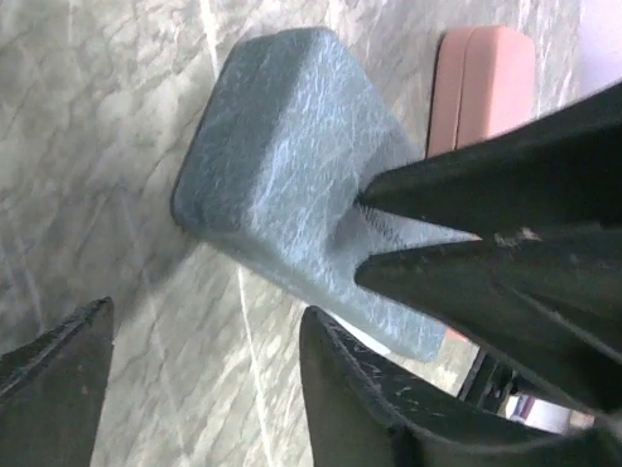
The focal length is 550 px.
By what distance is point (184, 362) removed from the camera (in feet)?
0.572

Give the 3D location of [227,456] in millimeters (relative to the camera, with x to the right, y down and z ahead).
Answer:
(-31, 84, 201)

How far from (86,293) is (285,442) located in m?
0.128

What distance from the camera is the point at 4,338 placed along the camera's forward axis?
0.122 meters

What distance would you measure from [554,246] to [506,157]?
3.3 cm

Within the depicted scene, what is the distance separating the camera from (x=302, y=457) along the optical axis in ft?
0.803

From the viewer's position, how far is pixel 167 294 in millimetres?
164

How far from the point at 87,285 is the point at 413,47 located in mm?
199

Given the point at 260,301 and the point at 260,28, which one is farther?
the point at 260,301

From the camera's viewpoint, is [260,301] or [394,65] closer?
[260,301]

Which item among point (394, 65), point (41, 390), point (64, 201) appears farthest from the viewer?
point (394, 65)

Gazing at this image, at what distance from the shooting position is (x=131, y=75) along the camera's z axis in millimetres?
142

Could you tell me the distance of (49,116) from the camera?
124 mm

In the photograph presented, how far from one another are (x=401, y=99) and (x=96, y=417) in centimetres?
20.5

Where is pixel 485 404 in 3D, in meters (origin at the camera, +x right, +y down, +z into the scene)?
(0.129, 0.129, 0.431)

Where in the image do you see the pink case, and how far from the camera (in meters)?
(481,76), 0.281 meters

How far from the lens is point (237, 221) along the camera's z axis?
143 millimetres

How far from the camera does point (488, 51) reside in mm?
279
